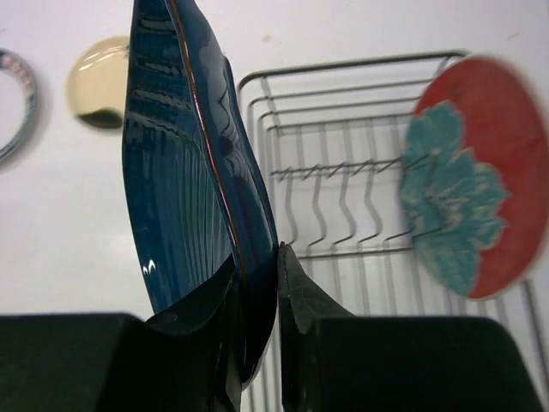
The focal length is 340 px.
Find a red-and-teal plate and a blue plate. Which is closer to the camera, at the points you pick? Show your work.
Red-and-teal plate: at (480, 180), depth ≈ 29.7 cm
Blue plate: at (176, 172), depth ≈ 17.7 cm
Comparison: 17.7 < 29.7
Closer to the camera: blue plate
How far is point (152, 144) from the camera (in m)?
0.179
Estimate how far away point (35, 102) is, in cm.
49.5
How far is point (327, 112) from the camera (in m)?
0.459
